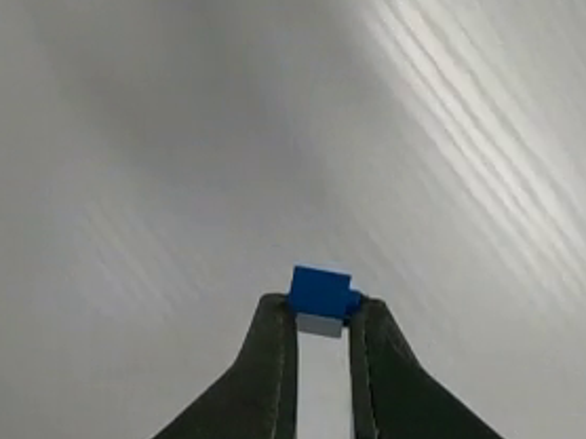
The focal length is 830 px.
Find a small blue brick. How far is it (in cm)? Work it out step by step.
Location: (319, 294)
Opposite edges: (292, 288), (360, 301)
Span in pixels = √((360 − 292)² + (301 − 288)²) = 69 px
Actual span ≈ 1.2 cm
Distance from the camera = focal length × actual span / span in pixels = 830 × 1.2 / 69 = 14.4 cm
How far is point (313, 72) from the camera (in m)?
0.262
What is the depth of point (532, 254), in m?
0.277
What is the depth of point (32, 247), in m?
0.273
